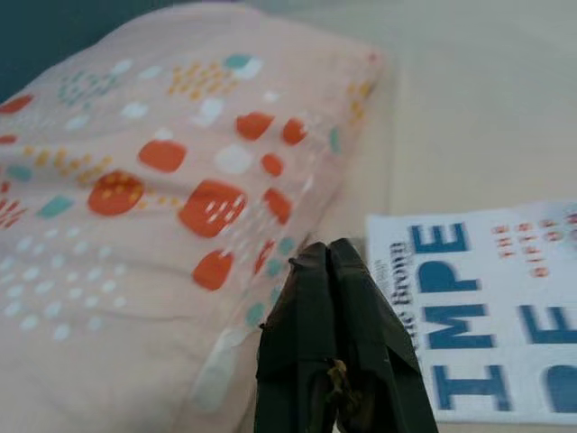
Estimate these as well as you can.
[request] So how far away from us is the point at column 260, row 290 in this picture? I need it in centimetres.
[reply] 23.6 cm
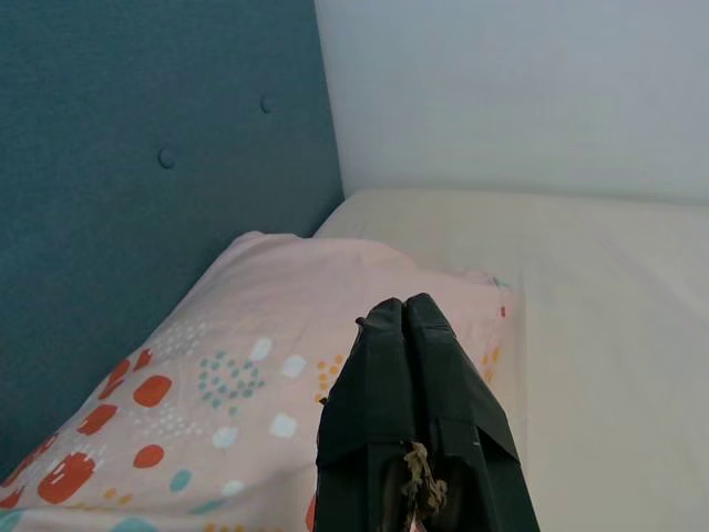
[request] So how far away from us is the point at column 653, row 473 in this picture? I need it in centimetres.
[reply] 39.4 cm
